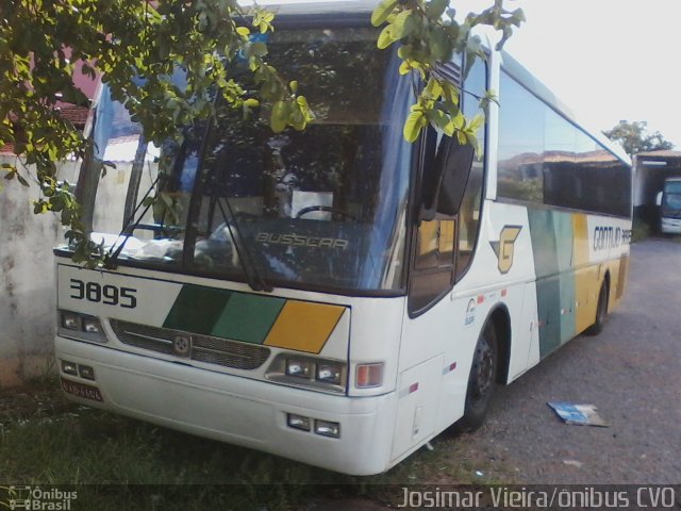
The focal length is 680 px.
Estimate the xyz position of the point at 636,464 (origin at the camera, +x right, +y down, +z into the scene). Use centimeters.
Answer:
(220, 156, 502)

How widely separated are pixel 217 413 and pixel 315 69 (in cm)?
204

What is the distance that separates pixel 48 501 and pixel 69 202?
1.62 meters

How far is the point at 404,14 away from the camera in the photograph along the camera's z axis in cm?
240

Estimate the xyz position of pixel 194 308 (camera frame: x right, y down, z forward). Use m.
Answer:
(-0.83, 0.30, 3.85)

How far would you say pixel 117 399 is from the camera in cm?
416

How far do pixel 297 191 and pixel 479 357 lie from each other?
2.14 meters

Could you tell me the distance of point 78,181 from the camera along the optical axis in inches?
175

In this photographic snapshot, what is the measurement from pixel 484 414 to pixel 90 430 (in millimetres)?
2994

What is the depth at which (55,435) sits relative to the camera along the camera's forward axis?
4457mm

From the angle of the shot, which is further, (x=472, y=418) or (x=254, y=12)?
(x=472, y=418)

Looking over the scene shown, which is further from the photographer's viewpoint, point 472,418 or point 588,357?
point 588,357

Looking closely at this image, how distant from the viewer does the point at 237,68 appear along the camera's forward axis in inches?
159

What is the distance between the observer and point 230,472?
4.26 metres

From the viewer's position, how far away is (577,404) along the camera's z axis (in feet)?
21.2

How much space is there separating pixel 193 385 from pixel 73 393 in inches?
41.2

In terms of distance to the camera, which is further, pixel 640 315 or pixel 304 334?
pixel 640 315

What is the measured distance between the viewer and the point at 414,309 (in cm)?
382

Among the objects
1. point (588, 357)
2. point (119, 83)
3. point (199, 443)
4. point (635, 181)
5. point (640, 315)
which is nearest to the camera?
point (119, 83)

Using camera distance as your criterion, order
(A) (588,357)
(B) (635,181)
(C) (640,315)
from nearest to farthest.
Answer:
(A) (588,357) → (C) (640,315) → (B) (635,181)

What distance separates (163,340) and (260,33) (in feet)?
6.21

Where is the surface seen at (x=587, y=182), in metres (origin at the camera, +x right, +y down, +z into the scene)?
(3.05, -0.90, 8.34)

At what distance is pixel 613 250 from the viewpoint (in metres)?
10.2
